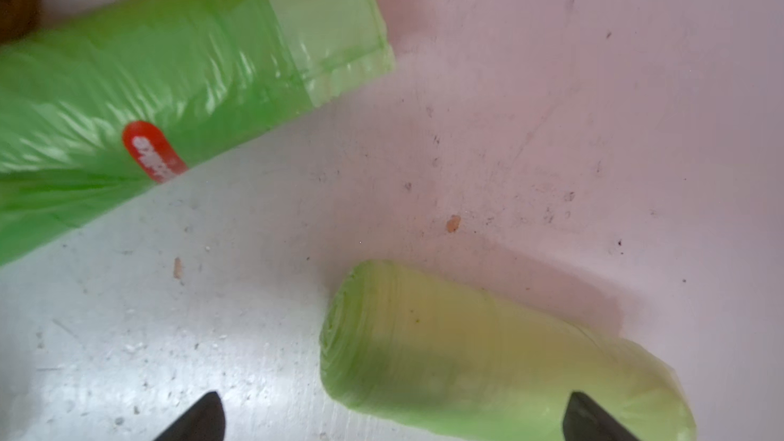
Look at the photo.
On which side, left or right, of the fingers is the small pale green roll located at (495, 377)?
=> right
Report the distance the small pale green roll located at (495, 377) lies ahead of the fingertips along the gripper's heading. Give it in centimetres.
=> 2.6
